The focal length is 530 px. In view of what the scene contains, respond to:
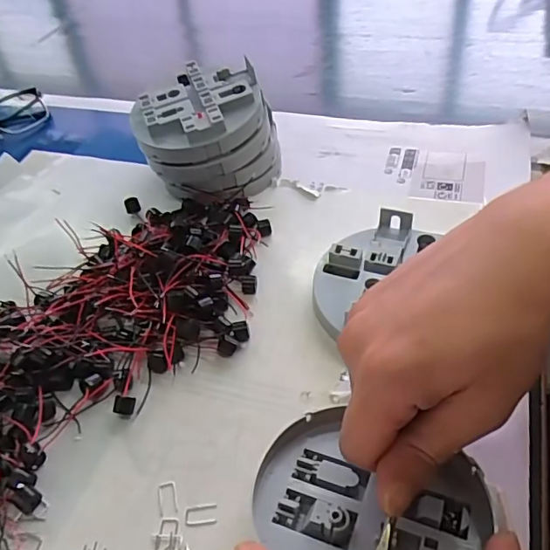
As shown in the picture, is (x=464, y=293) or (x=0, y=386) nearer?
(x=464, y=293)

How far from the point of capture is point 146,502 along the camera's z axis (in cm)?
27.3

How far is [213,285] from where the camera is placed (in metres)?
0.35

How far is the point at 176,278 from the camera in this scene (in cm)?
34.6

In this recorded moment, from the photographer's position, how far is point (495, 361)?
204mm

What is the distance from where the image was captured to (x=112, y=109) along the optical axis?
0.55 meters

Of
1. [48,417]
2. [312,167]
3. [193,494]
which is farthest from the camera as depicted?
[312,167]

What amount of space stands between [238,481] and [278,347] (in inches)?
3.39

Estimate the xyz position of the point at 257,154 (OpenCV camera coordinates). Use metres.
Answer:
(-0.014, -0.093, 0.412)

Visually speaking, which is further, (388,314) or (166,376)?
(166,376)

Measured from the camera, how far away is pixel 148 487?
0.28 metres

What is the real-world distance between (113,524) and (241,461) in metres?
0.07

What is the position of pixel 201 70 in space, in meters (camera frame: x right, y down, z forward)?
(-0.059, -0.163, 0.424)

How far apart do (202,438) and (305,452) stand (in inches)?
2.41

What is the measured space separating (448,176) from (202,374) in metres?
0.25

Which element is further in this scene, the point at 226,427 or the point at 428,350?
the point at 226,427

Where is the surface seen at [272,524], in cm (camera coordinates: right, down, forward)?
(-0.1, 11.1, 23.6)

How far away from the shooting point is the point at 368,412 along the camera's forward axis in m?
0.21

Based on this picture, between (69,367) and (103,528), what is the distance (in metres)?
0.10

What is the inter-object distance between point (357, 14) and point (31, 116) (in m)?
0.42

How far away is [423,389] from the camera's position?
20.6 centimetres

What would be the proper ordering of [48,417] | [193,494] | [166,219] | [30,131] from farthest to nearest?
[30,131] > [166,219] > [48,417] > [193,494]

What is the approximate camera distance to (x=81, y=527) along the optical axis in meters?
0.27
